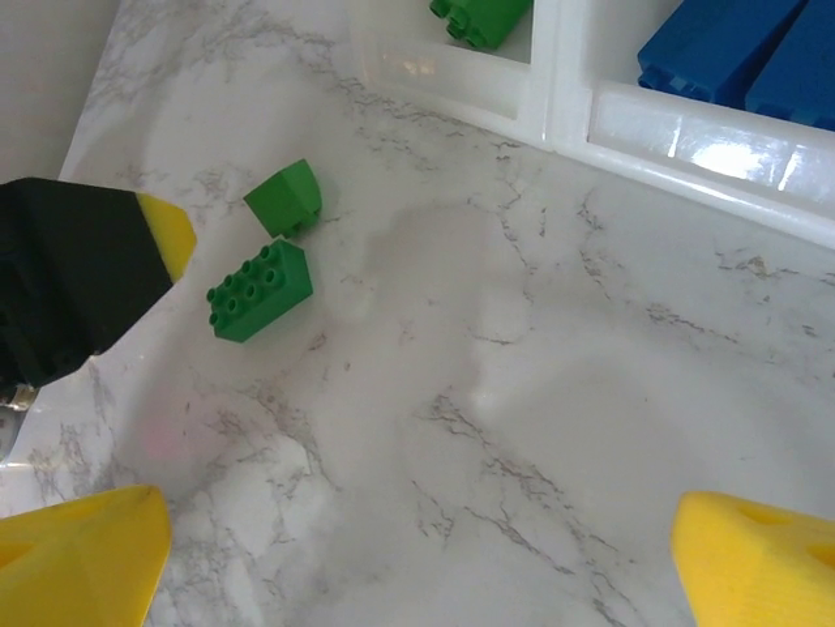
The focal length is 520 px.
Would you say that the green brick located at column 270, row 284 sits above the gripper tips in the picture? Yes.
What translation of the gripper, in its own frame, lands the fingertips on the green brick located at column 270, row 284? It's 8.1 cm to the left, 2.6 cm down and 18.7 cm forward in the gripper's frame.
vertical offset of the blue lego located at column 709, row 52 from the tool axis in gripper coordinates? The up/down move of the end effector in its own frame that lines it up with the blue lego located at column 709, row 52 is 8.1 cm up.
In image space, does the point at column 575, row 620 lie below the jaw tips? Yes.
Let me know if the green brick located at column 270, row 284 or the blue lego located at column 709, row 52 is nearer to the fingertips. Closer one's the blue lego.
